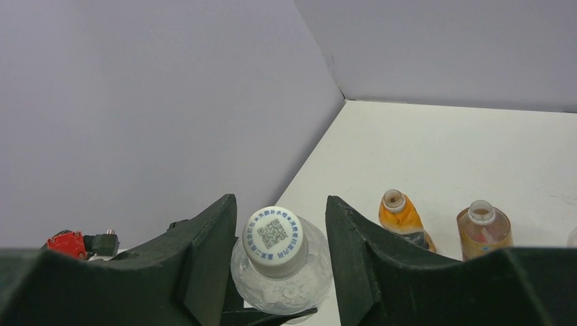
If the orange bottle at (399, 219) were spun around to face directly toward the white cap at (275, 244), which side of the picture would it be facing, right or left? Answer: left
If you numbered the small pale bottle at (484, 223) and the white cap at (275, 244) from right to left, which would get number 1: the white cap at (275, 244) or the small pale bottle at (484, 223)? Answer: the small pale bottle
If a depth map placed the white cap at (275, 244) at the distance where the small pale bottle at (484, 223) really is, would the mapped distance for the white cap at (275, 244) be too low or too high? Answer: too high
